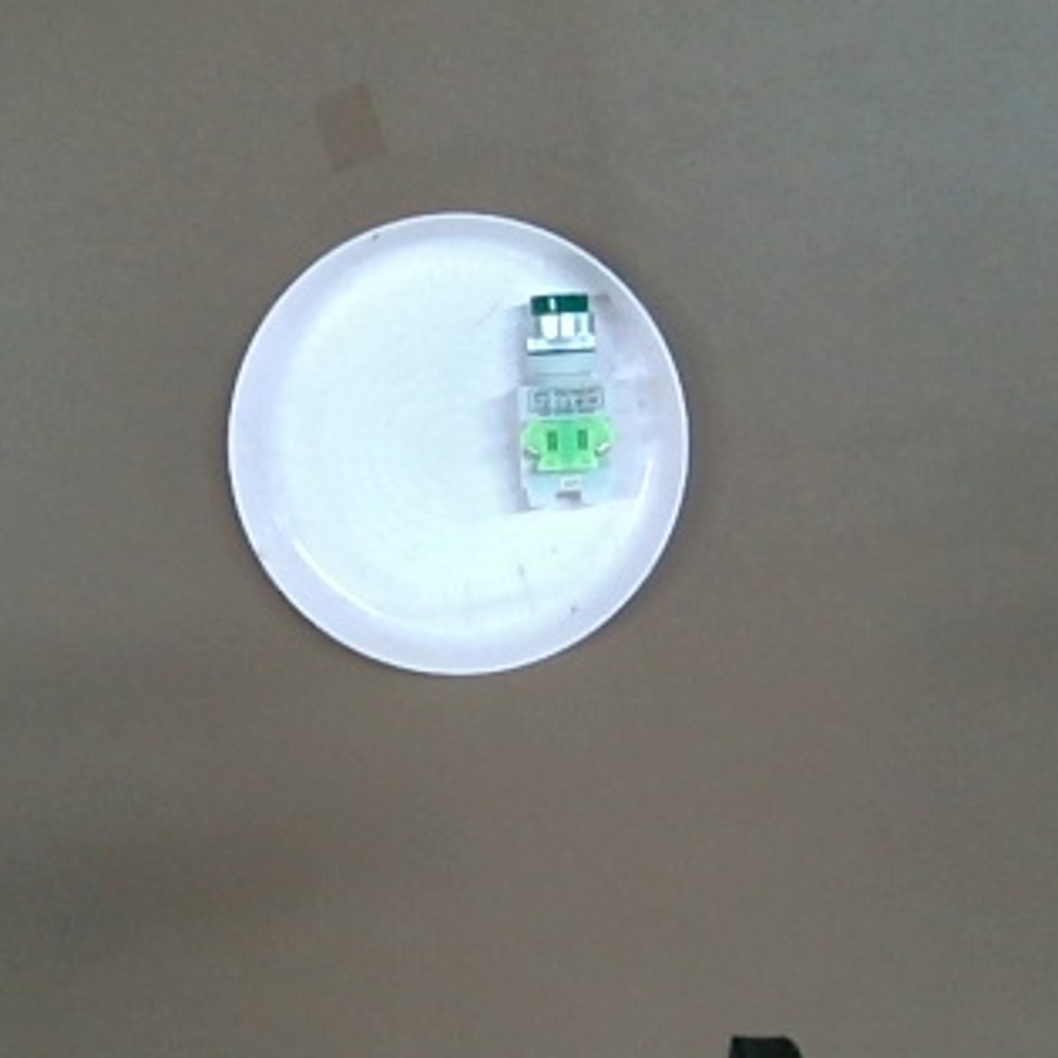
How wide should I open the fingers to get around the plate seen at (374, 411) in m?
around 0.187m

the depth at the plate seen at (374, 411) in m?
around 0.538m

